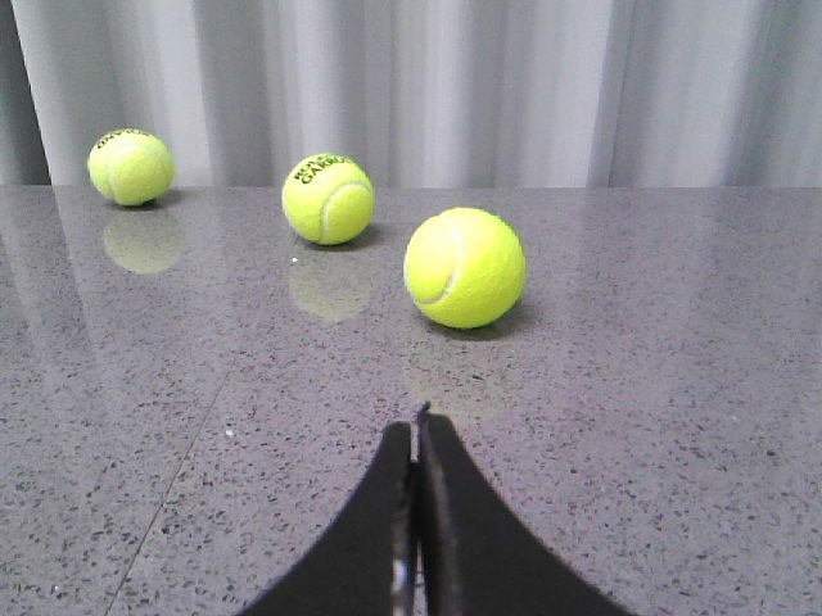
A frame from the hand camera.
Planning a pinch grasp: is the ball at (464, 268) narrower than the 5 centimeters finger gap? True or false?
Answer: false
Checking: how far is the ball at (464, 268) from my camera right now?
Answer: about 31.2 centimeters
